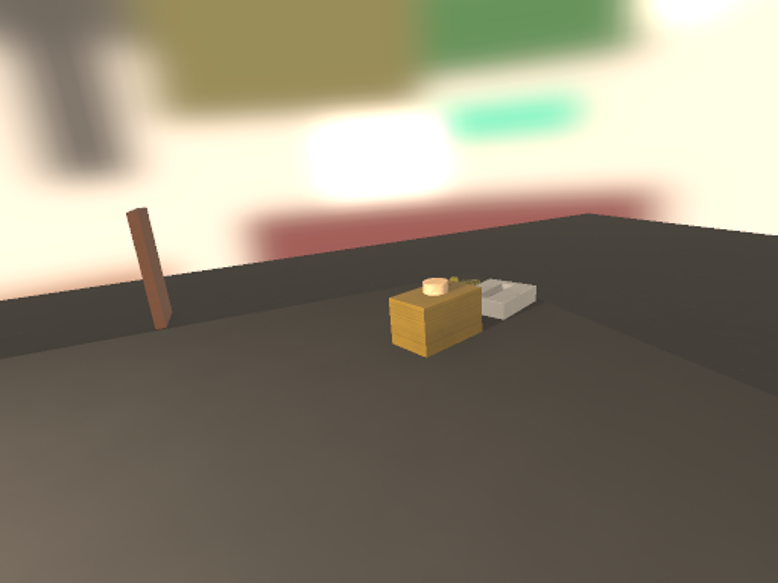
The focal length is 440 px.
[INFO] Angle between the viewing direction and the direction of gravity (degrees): 73°
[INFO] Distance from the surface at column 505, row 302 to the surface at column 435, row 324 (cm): 12.0 cm
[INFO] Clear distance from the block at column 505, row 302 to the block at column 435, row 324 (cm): 3.8 cm
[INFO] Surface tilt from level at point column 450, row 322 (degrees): 90°
